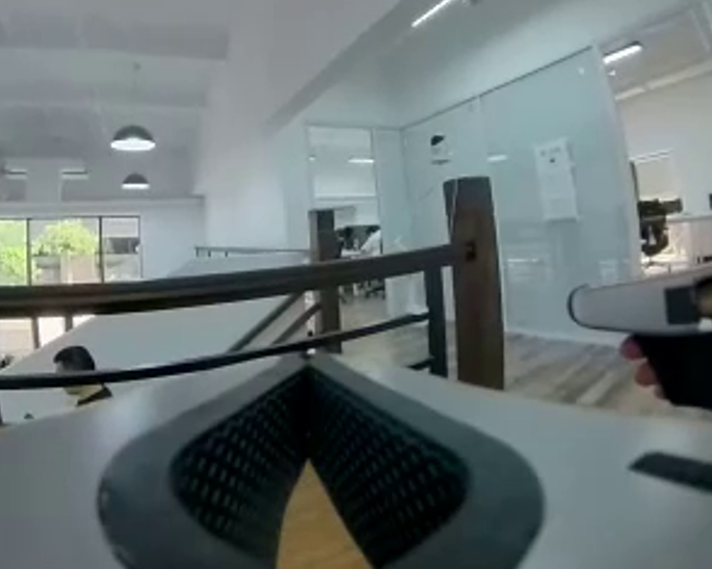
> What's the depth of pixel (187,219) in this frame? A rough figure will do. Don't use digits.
Five hundred thirty-eight centimetres.
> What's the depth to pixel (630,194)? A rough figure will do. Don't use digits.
Two hundred sixty-six centimetres.
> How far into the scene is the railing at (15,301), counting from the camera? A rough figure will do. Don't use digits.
Sixty-eight centimetres.
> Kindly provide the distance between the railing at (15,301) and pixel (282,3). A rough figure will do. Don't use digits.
Three hundred twenty-four centimetres.
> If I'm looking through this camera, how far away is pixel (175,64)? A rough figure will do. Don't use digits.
Four hundred eleven centimetres.
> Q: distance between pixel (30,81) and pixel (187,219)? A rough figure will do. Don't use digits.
Three hundred twenty-nine centimetres.
